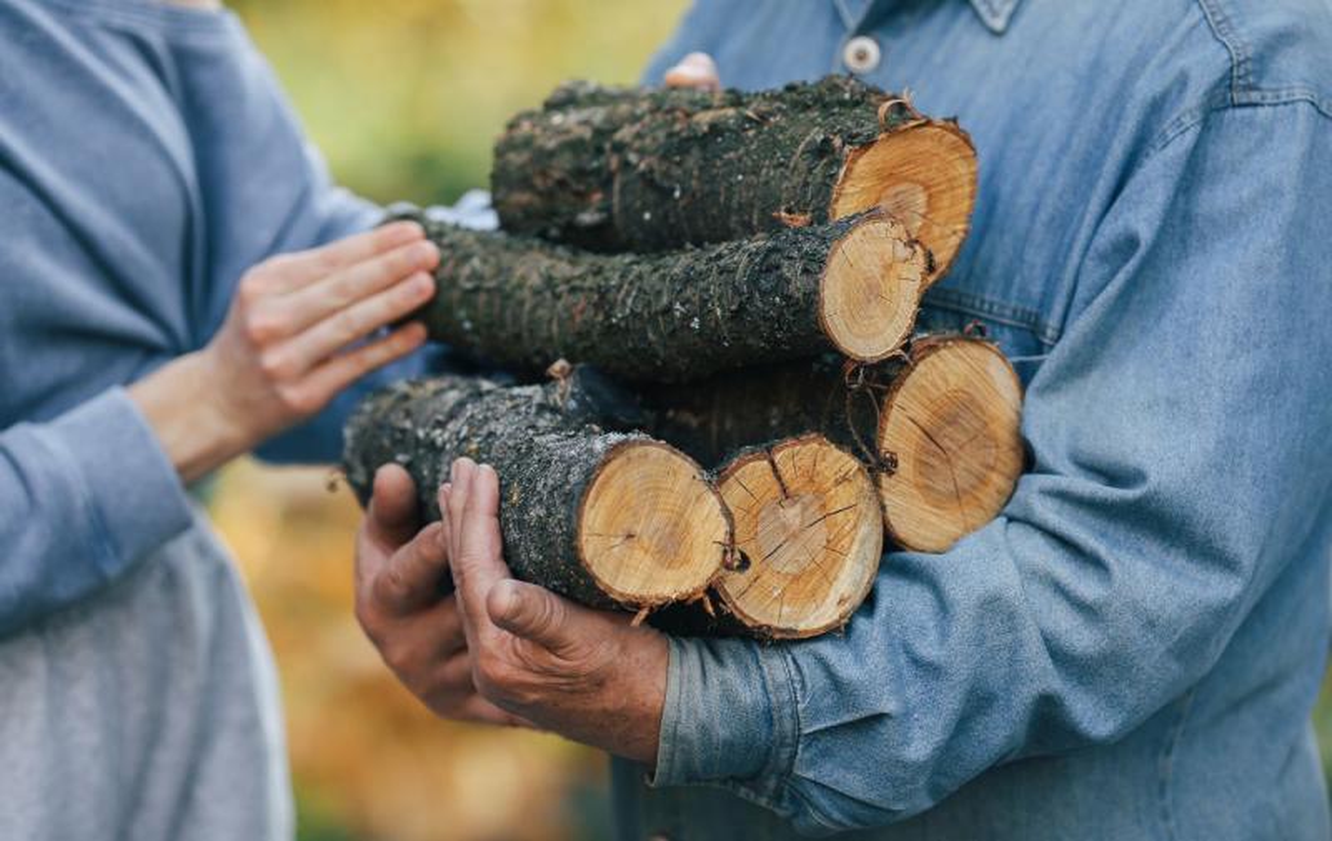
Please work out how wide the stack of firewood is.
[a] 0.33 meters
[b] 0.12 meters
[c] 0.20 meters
a
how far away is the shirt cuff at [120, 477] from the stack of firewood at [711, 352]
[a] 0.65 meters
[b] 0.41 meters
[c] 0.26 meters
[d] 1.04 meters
b
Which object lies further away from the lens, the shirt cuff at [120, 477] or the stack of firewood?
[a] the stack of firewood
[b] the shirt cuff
b
